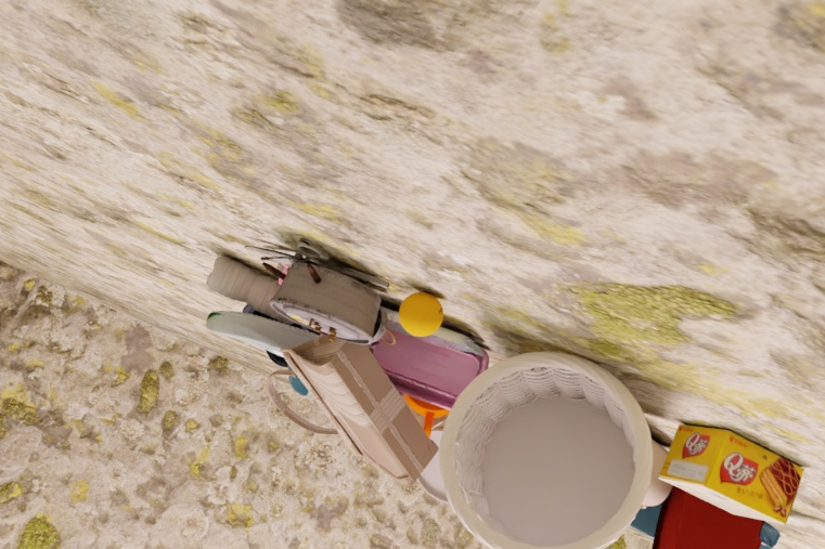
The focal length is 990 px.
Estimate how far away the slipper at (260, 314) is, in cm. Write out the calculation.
Edge pixels: (247, 305), (300, 328)
Actual size parallel to the image plane ~ 7.7 cm
Size in pixels = sqrt((300 - 247)**2 + (328 - 305)**2) = 58 px
Distance from the camera = focal length * actual size / size in pixels = 990 * 7.7 / 58 = 131.4 cm
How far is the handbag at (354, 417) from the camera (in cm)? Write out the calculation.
Edge pixels: (285, 361), (437, 446)
Actual size parallel to the image plane ~ 19.4 cm
Size in pixels = sqrt((437 - 285)**2 + (446 - 361)**2) = 174 px
Distance from the camera = focal length * actual size / size in pixels = 990 * 19.4 / 174 = 110.4 cm
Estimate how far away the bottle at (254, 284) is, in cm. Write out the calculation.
Edge pixels: (206, 282), (291, 321)
Actual size parallel to the image plane ~ 10.9 cm
Size in pixels = sqrt((291 - 206)**2 + (321 - 282)**2) = 94 px
Distance from the camera = focal length * actual size / size in pixels = 990 * 10.9 / 94 = 114.8 cm
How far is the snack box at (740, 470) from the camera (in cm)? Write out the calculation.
Edge pixels: (670, 443), (794, 502)
Actual size parallel to the image plane ~ 13.6 cm
Size in pixels = sqrt((794 - 670)**2 + (502 - 443)**2) = 137 px
Distance from the camera = focal length * actual size / size in pixels = 990 * 13.6 / 137 = 98.3 cm
